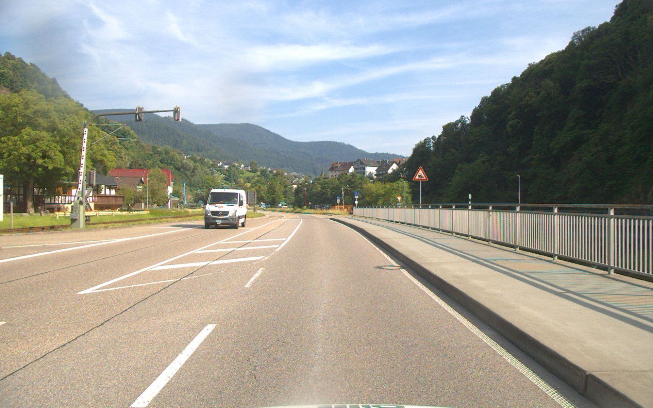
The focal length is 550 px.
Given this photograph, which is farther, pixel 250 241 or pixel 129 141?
pixel 129 141

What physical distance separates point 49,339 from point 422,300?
5338 mm

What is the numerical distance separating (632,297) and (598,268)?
3.22 meters

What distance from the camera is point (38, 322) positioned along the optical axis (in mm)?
6848

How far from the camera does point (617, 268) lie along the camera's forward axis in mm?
9857

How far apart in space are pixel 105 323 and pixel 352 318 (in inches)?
124

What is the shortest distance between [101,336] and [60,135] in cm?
5328

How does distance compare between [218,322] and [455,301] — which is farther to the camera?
[455,301]

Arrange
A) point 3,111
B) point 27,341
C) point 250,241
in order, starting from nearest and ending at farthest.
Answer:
point 27,341, point 250,241, point 3,111

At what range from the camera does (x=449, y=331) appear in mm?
6660

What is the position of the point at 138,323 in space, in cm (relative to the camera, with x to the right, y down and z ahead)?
(-244, 147, 695)

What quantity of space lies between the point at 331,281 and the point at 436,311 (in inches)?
134

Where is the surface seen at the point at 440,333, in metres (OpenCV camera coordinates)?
(1.30, 1.51, 6.56)

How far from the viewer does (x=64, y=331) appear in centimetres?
652

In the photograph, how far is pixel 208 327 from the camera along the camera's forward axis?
677 centimetres

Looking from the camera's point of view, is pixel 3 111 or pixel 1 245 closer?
pixel 1 245

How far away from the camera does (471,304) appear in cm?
807

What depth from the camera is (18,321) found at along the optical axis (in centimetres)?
690

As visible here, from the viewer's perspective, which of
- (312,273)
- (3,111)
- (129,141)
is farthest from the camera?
(3,111)

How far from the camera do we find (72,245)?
1844cm

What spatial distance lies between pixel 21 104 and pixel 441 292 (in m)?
54.4

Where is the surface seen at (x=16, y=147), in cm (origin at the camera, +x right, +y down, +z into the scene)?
(-2941, -472, 5116)

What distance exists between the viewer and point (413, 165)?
30638 millimetres
